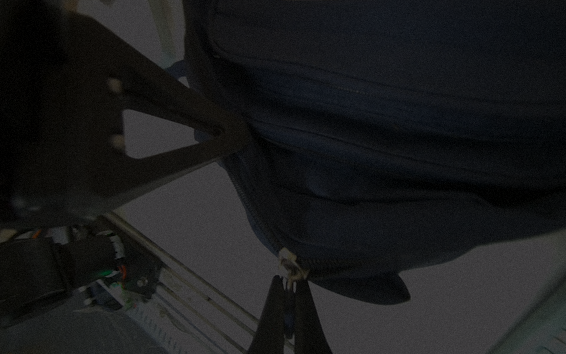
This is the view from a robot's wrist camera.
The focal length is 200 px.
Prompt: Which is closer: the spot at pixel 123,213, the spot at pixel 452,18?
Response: The spot at pixel 452,18.

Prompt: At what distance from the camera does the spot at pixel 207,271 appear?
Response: 28.2 centimetres.

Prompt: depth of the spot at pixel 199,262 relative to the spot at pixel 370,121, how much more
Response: 18.3 centimetres.

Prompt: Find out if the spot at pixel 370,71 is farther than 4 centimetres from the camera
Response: Yes.

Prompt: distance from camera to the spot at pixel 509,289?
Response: 17.3 centimetres.

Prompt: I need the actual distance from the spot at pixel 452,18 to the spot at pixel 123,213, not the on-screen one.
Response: 44.9 centimetres.

